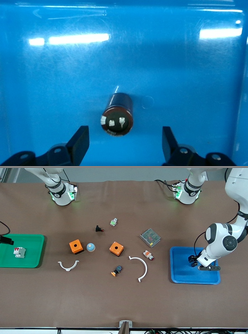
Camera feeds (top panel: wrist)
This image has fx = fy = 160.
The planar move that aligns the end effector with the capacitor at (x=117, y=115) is 0.5 centimeters to the left and 3.1 centimeters up.
